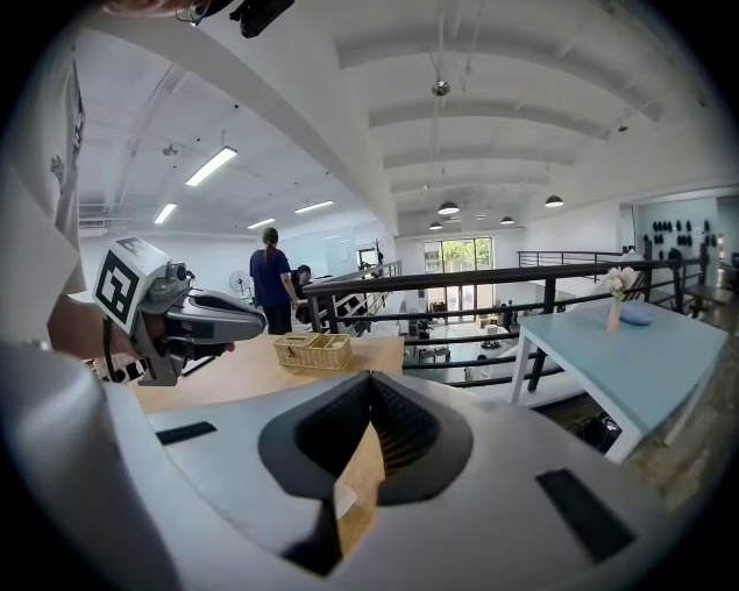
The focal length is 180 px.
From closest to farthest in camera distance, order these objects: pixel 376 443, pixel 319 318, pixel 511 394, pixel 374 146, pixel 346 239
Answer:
pixel 376 443 < pixel 511 394 < pixel 319 318 < pixel 374 146 < pixel 346 239

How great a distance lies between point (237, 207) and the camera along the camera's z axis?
5279mm

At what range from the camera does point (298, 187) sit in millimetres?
5009

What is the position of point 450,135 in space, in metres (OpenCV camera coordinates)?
(1.801, -3.529, 2.832)

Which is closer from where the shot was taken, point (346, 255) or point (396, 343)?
point (396, 343)

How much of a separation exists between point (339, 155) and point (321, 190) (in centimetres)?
469.0

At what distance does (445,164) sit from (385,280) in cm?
503.5

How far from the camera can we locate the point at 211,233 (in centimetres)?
493.5

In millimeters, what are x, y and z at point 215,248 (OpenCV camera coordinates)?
(-5895, -1757, 5372)

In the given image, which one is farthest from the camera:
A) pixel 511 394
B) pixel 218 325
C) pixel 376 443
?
pixel 511 394

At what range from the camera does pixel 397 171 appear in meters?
4.461

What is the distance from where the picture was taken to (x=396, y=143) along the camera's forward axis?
3.247 meters

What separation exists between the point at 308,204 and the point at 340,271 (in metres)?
2.881

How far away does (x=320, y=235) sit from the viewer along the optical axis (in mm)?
6449

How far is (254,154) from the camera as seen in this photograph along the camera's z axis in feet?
9.173

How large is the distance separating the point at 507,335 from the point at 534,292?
8563 mm

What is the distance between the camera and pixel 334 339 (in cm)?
72.3

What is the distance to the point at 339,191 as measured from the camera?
5.609m

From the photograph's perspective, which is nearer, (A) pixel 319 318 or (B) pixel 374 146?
(A) pixel 319 318

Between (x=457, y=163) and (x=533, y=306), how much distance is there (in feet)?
16.460

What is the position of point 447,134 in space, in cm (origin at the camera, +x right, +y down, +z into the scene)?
(170.6, -351.9, 281.0)

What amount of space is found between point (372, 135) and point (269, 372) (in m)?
4.357

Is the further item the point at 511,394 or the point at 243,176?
the point at 243,176
